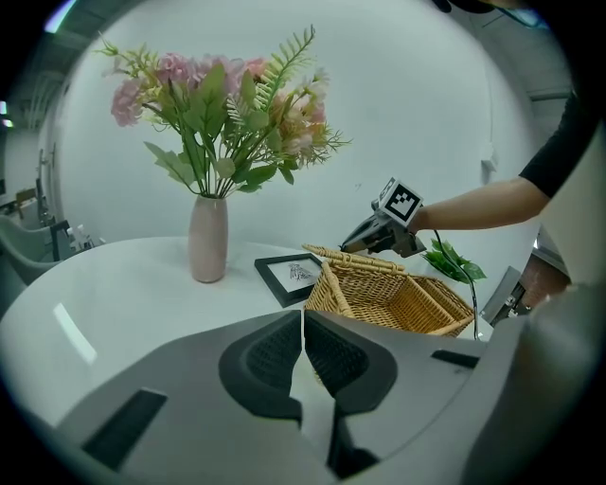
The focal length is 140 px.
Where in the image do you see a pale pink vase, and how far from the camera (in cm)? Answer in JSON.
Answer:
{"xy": [208, 239], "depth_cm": 17.7}

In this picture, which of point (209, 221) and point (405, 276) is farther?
point (405, 276)

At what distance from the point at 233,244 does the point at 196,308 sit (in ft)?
0.640

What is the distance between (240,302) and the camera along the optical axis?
195 mm

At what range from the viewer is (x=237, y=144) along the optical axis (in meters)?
0.137

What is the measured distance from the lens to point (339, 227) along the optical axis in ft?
1.310

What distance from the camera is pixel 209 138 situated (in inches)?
4.90

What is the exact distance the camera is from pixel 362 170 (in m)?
0.344

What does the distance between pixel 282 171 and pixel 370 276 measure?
20.8 cm

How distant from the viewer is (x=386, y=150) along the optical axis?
1.058 ft

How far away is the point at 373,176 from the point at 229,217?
41.6 centimetres

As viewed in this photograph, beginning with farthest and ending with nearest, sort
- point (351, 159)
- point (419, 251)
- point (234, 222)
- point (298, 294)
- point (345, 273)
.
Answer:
point (234, 222) > point (351, 159) > point (419, 251) > point (298, 294) > point (345, 273)

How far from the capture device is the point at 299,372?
12.7 cm

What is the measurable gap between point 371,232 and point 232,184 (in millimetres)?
261

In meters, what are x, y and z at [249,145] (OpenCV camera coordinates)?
(-0.061, -0.110, 0.142)

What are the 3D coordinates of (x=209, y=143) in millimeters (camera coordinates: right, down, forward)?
(-106, -112, 128)

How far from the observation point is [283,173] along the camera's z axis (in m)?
0.182

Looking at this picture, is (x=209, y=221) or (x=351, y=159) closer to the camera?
(x=209, y=221)
